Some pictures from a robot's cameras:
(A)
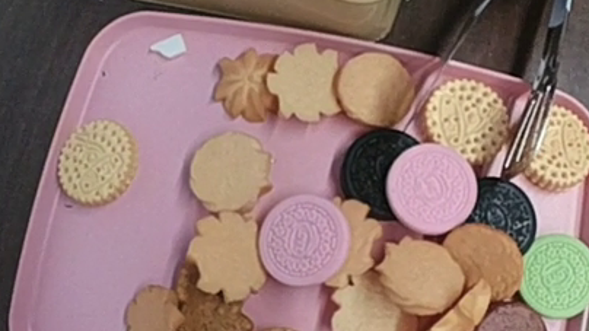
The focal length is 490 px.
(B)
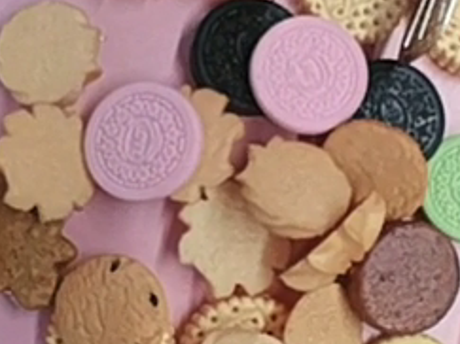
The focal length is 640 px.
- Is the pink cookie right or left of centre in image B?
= right
